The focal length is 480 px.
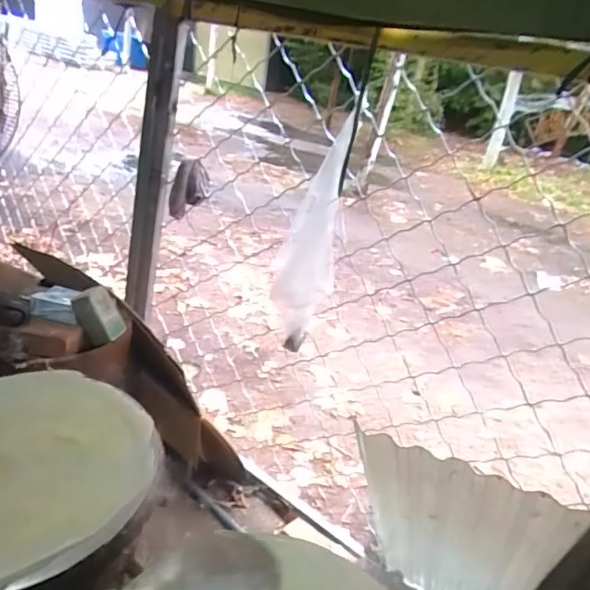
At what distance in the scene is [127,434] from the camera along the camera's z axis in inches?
28.90

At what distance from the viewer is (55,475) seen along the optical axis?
65.2 centimetres

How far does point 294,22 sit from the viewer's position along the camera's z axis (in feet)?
3.88

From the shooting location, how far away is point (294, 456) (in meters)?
1.89

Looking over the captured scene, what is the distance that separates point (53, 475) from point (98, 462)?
5.7 centimetres

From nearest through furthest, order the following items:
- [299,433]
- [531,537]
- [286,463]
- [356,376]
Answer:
[531,537] < [286,463] < [299,433] < [356,376]

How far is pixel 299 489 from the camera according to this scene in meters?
1.75

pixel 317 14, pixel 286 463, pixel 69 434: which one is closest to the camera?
pixel 69 434

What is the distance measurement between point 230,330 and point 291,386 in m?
0.56

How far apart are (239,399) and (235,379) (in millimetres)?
138

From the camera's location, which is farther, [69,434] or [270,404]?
[270,404]

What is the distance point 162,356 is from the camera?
3.929ft

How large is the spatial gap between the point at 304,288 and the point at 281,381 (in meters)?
1.07

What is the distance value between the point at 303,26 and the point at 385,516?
3.816 feet

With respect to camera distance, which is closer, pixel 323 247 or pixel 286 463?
pixel 323 247

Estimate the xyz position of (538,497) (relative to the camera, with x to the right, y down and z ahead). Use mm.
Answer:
(367, 306, 726)

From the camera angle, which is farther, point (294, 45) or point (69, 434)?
point (294, 45)

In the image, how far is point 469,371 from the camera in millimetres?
2726

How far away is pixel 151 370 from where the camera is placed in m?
1.21

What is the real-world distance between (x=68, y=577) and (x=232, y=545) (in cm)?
26.5

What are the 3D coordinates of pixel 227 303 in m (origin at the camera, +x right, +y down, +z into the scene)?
(-0.407, 0.050, 2.915)

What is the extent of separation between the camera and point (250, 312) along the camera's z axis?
9.142ft

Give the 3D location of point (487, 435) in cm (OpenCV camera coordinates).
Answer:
(88.0, 64.3, 220.4)
